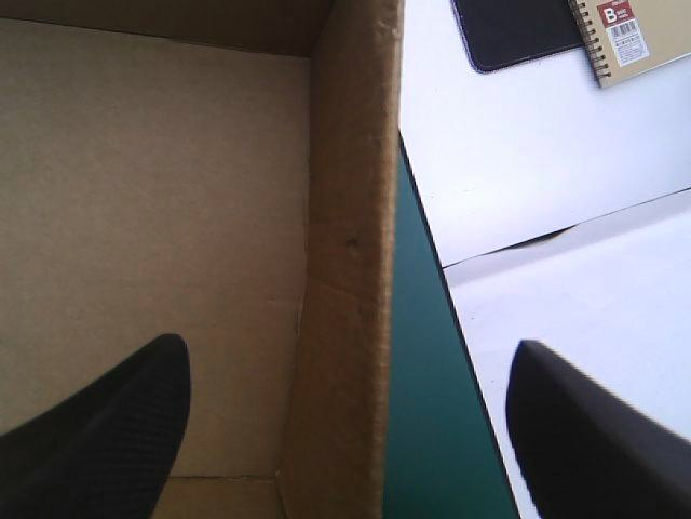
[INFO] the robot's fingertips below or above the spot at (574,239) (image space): Below.
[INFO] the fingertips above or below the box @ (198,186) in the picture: Below.
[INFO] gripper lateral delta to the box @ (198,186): 6 centimetres to the left.
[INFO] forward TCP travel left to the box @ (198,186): 12 centimetres.
